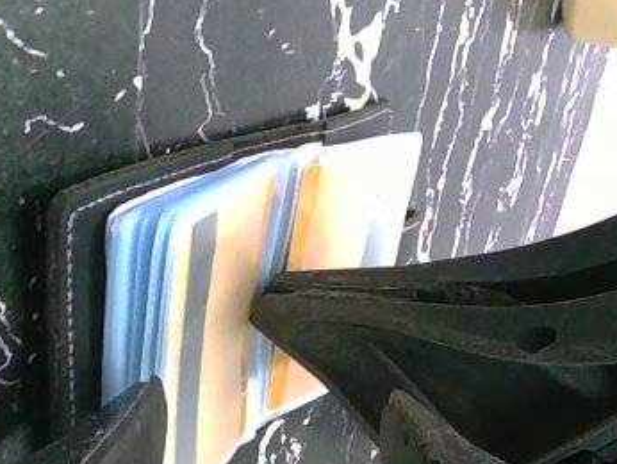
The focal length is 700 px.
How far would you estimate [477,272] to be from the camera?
0.18 metres

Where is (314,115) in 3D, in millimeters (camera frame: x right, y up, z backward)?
(2, 33, -209)

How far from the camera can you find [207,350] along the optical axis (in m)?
0.17

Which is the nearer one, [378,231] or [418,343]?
[418,343]

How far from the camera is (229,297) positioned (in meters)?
0.18

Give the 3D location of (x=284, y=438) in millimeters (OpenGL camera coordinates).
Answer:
(-9, -79, -263)

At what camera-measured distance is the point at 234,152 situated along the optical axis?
0.17 metres

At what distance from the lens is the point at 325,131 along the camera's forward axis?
0.702 feet

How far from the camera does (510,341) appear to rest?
157 millimetres

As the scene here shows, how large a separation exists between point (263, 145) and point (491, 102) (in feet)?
0.70

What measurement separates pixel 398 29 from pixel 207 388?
0.14 metres

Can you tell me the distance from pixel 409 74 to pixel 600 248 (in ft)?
0.38

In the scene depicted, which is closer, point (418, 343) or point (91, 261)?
point (91, 261)

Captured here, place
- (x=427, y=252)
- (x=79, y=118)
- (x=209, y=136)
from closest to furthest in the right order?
(x=79, y=118)
(x=209, y=136)
(x=427, y=252)

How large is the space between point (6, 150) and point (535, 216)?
1.717 ft

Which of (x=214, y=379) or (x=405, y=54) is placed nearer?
(x=214, y=379)

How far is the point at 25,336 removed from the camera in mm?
133

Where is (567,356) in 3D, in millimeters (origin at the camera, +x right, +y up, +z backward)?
(54, -26, -145)

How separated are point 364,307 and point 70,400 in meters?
0.08

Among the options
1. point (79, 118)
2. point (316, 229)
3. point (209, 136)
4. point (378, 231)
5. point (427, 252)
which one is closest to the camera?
point (79, 118)

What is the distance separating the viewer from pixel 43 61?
0.12 meters

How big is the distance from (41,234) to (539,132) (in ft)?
1.38

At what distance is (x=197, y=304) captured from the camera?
0.529 ft
